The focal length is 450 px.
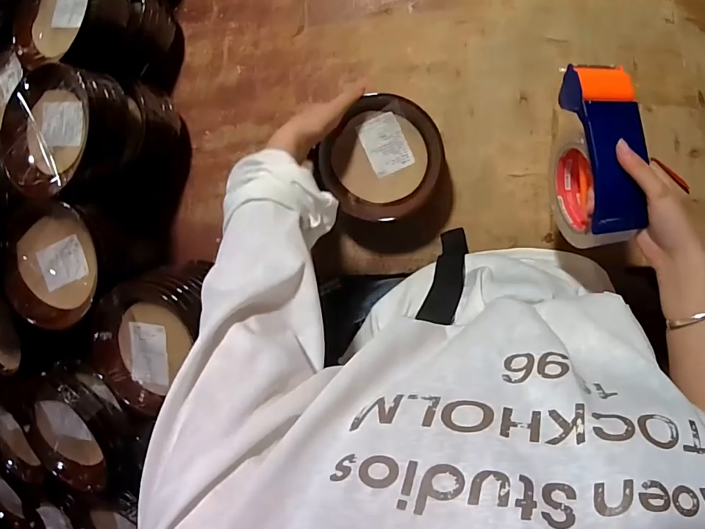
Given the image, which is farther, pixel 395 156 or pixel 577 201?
pixel 395 156

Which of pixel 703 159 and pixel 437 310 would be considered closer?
pixel 437 310

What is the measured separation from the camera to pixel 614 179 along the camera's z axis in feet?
1.040

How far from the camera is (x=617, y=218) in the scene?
0.327 m

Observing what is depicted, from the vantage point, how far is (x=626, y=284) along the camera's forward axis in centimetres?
52.3

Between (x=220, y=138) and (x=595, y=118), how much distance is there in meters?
0.489

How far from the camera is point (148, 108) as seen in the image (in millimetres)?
491

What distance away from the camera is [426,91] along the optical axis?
0.549m

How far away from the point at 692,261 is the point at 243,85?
0.585 meters

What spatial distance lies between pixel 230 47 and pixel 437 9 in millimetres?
299

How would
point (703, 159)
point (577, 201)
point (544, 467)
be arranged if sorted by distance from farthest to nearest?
point (703, 159)
point (577, 201)
point (544, 467)

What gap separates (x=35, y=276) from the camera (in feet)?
1.458

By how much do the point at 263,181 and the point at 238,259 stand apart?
0.257 ft

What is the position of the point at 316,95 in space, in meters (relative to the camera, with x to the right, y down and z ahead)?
(-0.053, -0.226, 0.581)

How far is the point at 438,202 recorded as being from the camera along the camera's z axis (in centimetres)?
54.0

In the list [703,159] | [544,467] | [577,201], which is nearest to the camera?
[544,467]

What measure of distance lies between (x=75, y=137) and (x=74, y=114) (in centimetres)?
2.7

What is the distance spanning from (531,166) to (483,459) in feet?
1.480

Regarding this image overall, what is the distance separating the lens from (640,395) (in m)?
0.218

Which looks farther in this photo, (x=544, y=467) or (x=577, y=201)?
(x=577, y=201)

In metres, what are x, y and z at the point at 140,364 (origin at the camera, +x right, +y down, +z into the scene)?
(-0.248, 0.114, 0.473)

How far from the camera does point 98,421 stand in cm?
41.1

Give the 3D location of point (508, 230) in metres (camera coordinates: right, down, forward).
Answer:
(0.200, -0.044, 0.558)
